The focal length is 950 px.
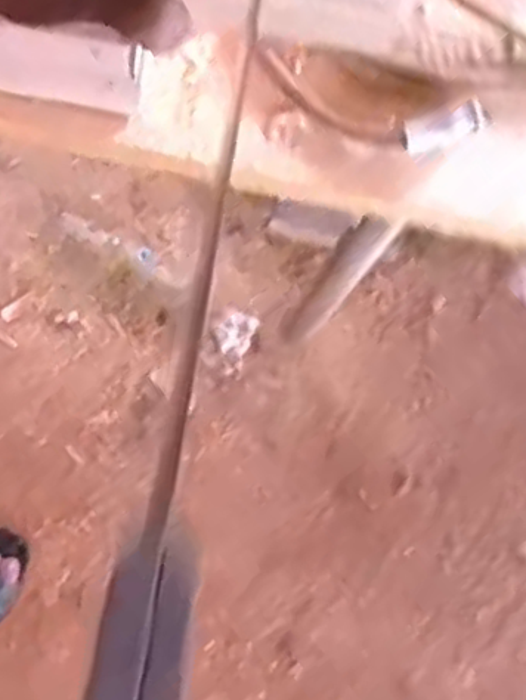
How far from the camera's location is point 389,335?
148.4cm

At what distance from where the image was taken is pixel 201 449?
1.401 meters

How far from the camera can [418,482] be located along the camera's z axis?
56.91 inches

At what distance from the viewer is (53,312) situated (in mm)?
1401

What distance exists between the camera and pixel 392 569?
1403mm

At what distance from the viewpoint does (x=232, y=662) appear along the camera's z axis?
4.356ft

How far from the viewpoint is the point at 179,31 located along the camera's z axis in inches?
15.81

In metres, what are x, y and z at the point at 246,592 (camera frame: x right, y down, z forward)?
(-0.027, 0.355, 1.367)

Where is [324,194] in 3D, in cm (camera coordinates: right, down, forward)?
(3.4, -9.0, 56.7)

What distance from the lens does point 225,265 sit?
4.857 ft

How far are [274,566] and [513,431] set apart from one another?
41.9cm

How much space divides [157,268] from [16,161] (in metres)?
0.284

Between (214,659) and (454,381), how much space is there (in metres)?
0.553

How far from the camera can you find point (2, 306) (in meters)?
1.390

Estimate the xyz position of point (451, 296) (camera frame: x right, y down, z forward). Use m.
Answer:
(0.282, -0.079, 1.507)

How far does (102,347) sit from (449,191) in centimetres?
90.9
